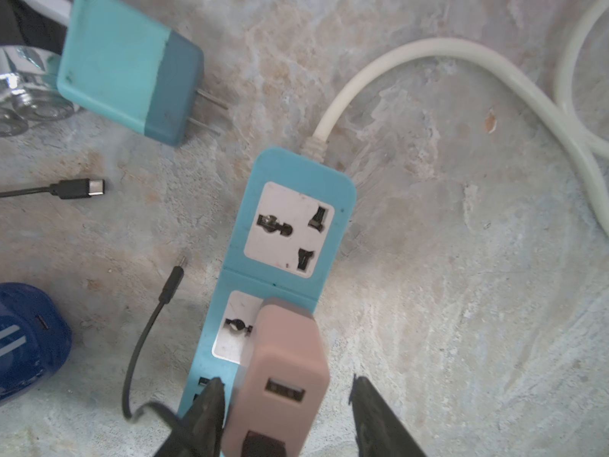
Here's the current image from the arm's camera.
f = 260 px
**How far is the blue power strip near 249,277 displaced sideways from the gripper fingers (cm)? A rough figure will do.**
2 centimeters left

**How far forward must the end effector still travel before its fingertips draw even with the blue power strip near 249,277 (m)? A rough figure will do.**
0.04 meters

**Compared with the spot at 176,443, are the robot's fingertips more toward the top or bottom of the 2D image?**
top

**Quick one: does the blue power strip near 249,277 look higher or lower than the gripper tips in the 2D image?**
higher

